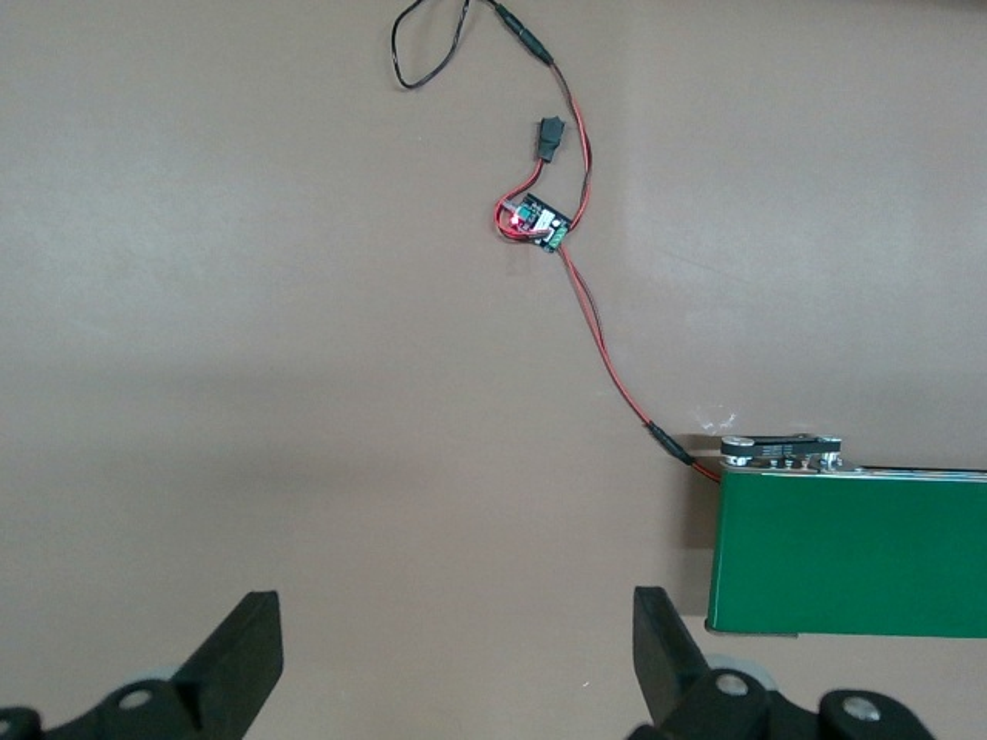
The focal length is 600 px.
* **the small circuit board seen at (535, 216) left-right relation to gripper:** right
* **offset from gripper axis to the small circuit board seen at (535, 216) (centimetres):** 4.4 to the right, 17.4 up
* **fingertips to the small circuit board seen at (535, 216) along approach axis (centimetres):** 39.7
